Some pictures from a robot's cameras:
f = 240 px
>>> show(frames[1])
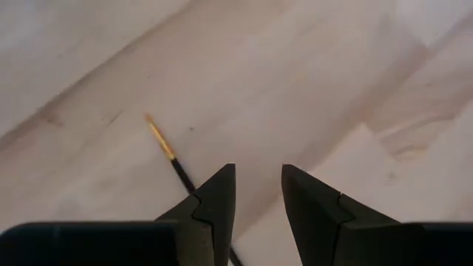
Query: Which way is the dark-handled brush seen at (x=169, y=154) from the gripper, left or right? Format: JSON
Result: {"answer": "left"}
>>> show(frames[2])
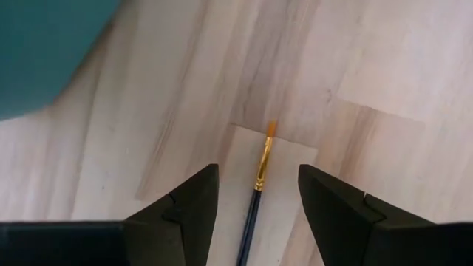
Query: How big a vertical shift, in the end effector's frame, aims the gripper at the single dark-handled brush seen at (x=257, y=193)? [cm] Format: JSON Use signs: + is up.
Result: {"up_cm": -1.2}
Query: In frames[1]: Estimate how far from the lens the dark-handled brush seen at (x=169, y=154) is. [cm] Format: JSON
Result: {"answer_cm": 14.8}
